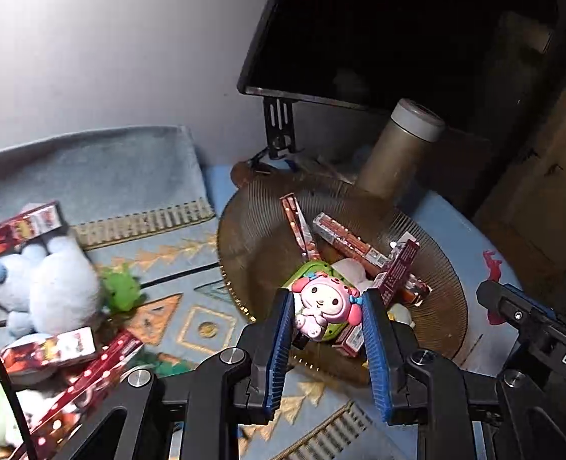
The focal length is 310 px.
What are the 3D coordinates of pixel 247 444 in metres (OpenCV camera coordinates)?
(-0.033, 0.164, 0.197)

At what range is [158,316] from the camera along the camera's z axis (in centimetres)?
25.7

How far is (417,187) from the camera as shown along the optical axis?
48.9cm

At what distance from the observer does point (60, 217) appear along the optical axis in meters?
0.21

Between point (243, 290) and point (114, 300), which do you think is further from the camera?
point (243, 290)

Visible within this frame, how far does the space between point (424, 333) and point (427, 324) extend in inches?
0.57

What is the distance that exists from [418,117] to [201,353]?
35.1cm

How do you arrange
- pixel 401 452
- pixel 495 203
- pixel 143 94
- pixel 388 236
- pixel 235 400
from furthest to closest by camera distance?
pixel 495 203, pixel 388 236, pixel 143 94, pixel 401 452, pixel 235 400

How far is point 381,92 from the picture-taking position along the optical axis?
37.2 cm

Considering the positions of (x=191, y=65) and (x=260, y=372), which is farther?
(x=191, y=65)

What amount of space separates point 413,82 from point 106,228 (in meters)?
0.45

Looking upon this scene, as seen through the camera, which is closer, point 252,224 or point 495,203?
point 252,224

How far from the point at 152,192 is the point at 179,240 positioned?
0.217 feet

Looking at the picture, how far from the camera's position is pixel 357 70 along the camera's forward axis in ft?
1.06

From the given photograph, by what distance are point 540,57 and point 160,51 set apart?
0.97 metres

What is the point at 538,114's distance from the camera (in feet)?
3.42

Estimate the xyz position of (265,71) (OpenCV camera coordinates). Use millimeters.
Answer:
(-21, -151, 271)

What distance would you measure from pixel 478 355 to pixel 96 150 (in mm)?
523

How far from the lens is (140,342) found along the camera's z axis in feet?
0.65

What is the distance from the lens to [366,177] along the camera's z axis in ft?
1.35

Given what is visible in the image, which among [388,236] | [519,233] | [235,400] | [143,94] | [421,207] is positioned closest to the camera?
[235,400]

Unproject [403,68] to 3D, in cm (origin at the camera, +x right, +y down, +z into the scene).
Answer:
(15.8, -22.0, 35.6)

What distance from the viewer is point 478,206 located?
1501mm
